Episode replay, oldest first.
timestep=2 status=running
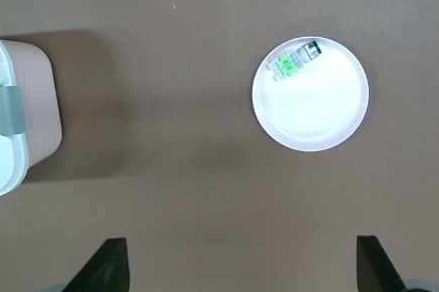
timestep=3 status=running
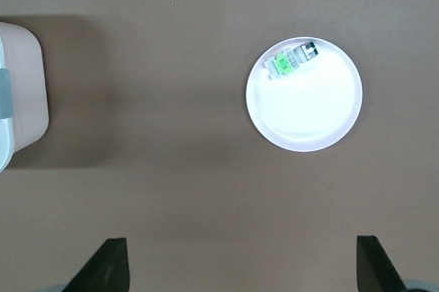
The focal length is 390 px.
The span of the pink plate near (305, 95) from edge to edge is nineteen centimetres.
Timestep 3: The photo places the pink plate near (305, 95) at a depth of sixty-three centimetres.
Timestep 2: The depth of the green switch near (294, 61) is sixty centimetres.
